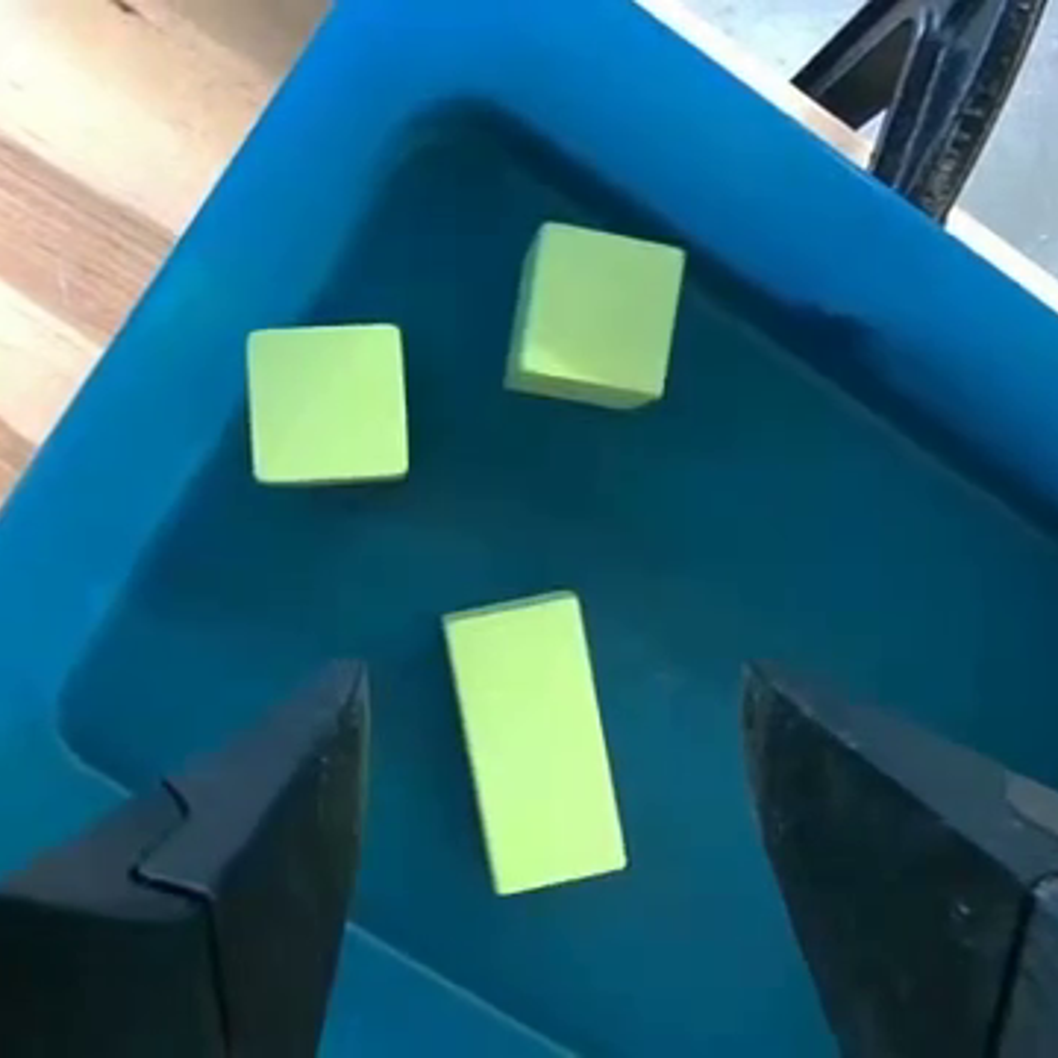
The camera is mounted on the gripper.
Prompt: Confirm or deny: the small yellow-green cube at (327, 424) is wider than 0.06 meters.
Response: no

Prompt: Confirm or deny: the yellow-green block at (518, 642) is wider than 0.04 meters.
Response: no

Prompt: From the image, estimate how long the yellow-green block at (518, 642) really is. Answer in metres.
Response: 0.059 meters

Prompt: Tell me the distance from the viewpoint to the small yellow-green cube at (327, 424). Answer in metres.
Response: 0.183 meters

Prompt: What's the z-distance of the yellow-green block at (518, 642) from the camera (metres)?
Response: 0.201 meters

